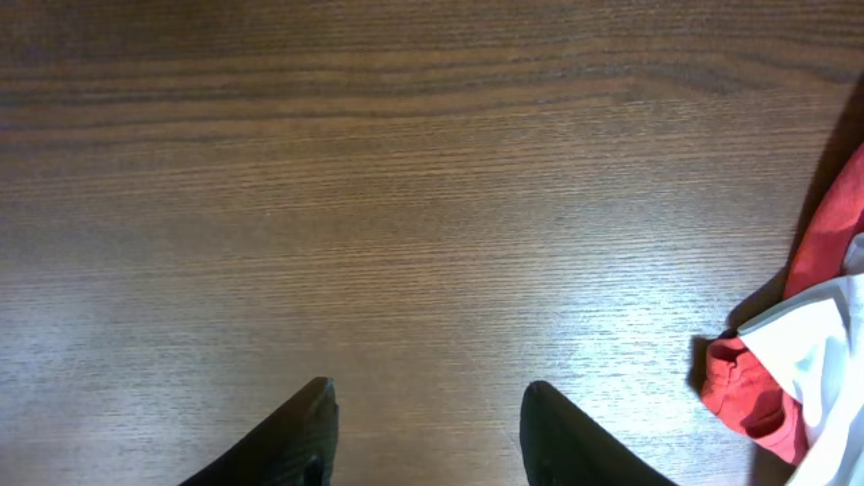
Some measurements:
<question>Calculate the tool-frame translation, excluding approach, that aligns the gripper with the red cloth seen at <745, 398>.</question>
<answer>To center the red cloth seen at <745, 398> on the tool axis, the gripper moves 16.9 cm right and 10.1 cm down.</answer>
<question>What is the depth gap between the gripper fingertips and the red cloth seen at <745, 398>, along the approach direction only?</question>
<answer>The forward distance from the fingertips along the tool axis to the red cloth seen at <745, 398> is 10.5 cm.</answer>
